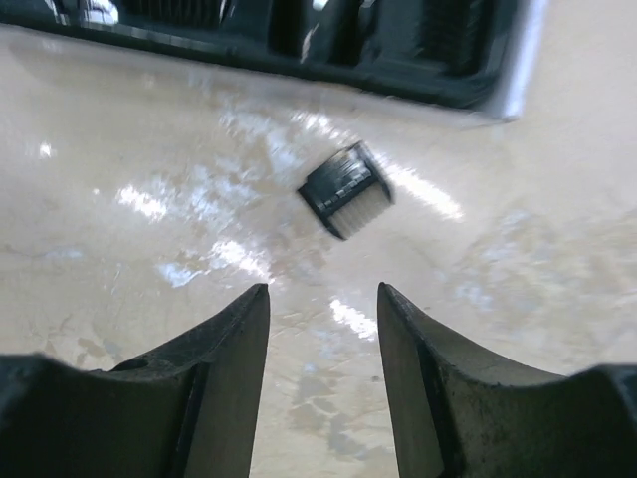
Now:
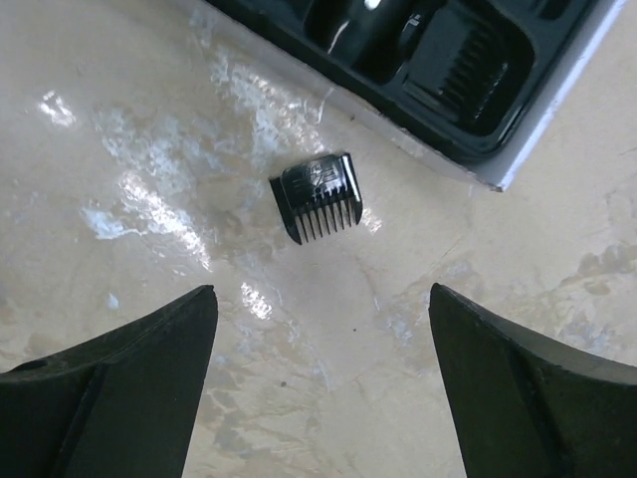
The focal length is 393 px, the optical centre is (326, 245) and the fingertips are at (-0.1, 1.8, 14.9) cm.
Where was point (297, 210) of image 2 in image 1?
[328, 210]
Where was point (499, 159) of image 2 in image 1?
[500, 90]
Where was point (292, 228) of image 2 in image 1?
[331, 228]
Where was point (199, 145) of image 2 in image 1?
[229, 182]
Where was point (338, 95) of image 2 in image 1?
[332, 92]
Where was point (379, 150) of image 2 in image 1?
[390, 128]
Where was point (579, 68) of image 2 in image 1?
out of view
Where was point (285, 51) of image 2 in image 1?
[266, 72]
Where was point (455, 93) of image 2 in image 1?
[437, 44]
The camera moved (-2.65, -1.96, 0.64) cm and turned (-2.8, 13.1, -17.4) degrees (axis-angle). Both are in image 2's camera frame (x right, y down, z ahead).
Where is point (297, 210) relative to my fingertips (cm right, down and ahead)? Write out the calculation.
Match in image 1: (328, 210)
Lens distortion: small
Corrected for the turn = (328, 210) rotated by (2.8, -13.1, 17.4) degrees = (252, 178)
Disparity in x = 252 − 297 = -45 px
Pixels from centre = 252 − 326 = -74 px
Depth = (focal length × move right − pixels from centre × move ahead) / disparity = (393 × (-2.65) − (-74) × 0.64) / (-45) = (-1041.45 − (-47.36)) / (-45) = -994.09 / (-45) = 22.1 cm
Right of the camera = (x − centre x) × depth / focal length = (297 − 326) × 22.1 / 393 = -1.6 cm
Down from the camera = (y − centre y) × depth / focal length = (210 − 245) × 22.1 / 393 = -2.0 cm
From the fingertips = (right, down, depth) − fingertips = (-1.6, -2.0, 22.1) − (-0.1, 1.8, 14.9) = (-1.5, -3.8, 7.2) cm
Is that point where the fingertips would close? no
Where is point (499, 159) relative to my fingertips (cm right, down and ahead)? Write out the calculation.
Match in image 1: (500, 90)
Lens distortion: small
Corrected for the turn = (500, 90) rotated by (2.8, -13.1, 17.4) degrees = (442, 124)
Disparity in x = 442 − 499 = -57 px
Pixels from centre = 442 − 326 = 116 px
Depth = (focal length × move right − pixels from centre × move ahead) / disparity = (393 × (-2.65) − 116 × 0.64) / (-57) = (-1041.45 − 74.24) / (-57) = -1115.69 / (-57) = 19.6 cm
Right of the camera = (x − centre x) × depth / focal length = (499 − 326) × 19.6 / 393 = 8.6 cm
Down from the camera = (y − centre y) × depth / focal length = (159 − 245) × 19.6 / 393 = -4.3 cm
From the fingertips = (right, down, depth) − fingertips = (8.6, -4.3, 19.6) − (-0.1, 1.8, 14.9) = (8.7, -6.1, 4.7) cm
Is that point where the fingertips would close? no
